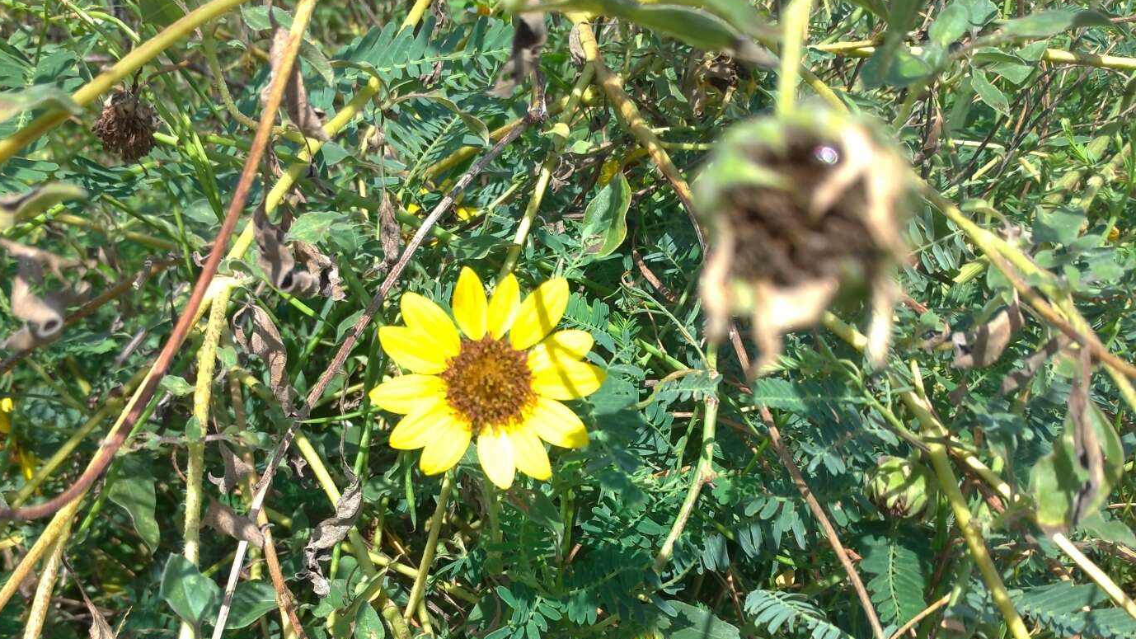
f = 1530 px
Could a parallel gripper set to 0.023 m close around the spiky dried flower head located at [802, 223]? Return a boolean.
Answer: False
